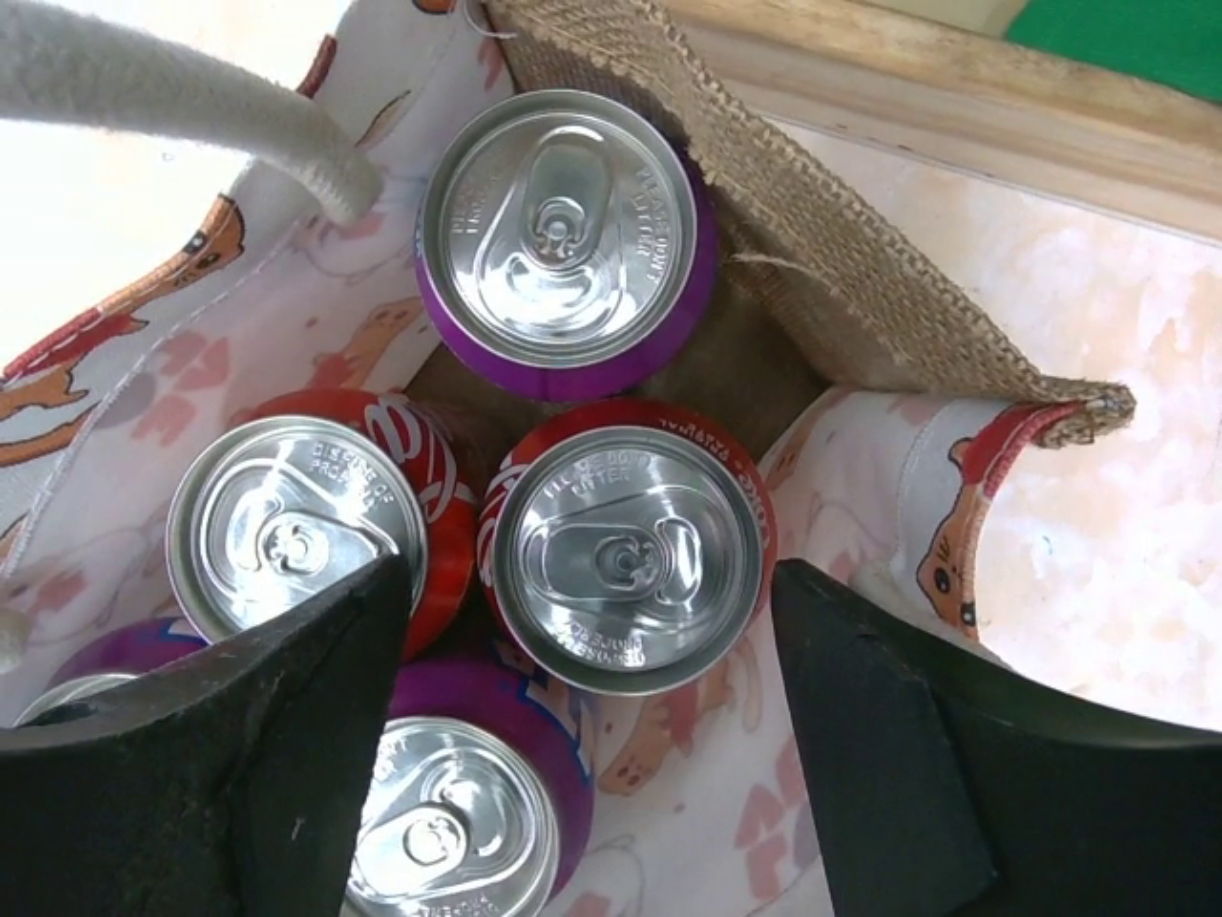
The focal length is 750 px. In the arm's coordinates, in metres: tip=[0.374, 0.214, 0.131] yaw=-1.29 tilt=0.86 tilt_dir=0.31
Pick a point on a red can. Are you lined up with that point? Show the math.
Red can: at (623, 516)
Going straight down, the gripper lands at: (592, 566)
Offset right in the picture ≈ 0.007 m
Offset up in the picture ≈ 0.009 m
Picture right, in the arm's axes = (cos(yaw), sin(yaw)) = (cos(-1.29), sin(-1.29)) = (0.277, -0.961)
Picture up, in the arm's axes = (-sin(yaw), cos(yaw)) = (0.961, 0.277)
Move = offset right * picture right + offset up * picture up = 0.007 * (0.277, -0.961) + 0.009 * (0.961, 0.277) = (0.011, -0.004) m
New position = tip + move = (0.374, 0.214) + (0.011, -0.004) = (0.385, 0.210) m
Distance to move = sqrt(0.011^2 + (-0.004)^2) = 0.012 m
Lined up (within 0.02 m)? 0.012 < 0.02, so yes
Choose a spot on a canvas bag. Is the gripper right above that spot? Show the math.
Canvas bag: at (842, 268)
Going straight down, the gripper lands at: (592, 566)
Offset right in the picture ≈ 0.042 m
Offset up in the picture ≈ 0.053 m
Picture right, in the arm's axes = (cos(yaw), sin(yaw)) = (cos(-1.29), sin(-1.29)) = (0.277, -0.961)
Picture up, in the arm's axes = (-sin(yaw), cos(yaw)) = (0.961, 0.277)
Move = offset right * picture right + offset up * picture up = 0.042 * (0.277, -0.961) + 0.053 * (0.961, 0.277) = (0.063, -0.026) m
New position = tip + move = (0.374, 0.214) + (0.063, -0.026) = (0.437, 0.188) m
Distance to move = sqrt(0.063^2 + (-0.026)^2) = 0.068 m
Lined up (within 0.02 m)? 0.068 >= 0.02, so no
